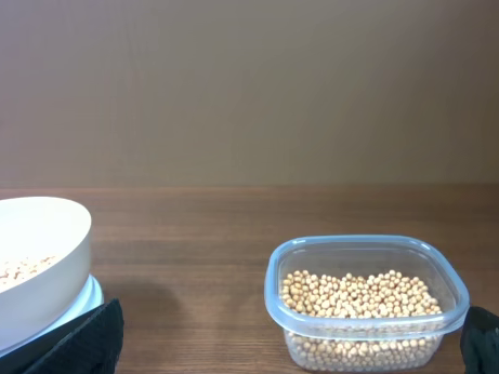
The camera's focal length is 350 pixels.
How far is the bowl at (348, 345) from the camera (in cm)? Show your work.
Real span ≈ 15.3 cm
Edge pixels: (265, 303), (469, 303)
Apparent span = 469 - 265 = 204 px
Distance from the camera = focal length * real span / apparent span = 350 * 15.3 / 204 = 26.2 cm
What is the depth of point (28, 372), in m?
0.062
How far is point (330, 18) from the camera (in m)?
0.524
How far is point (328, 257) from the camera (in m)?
0.343
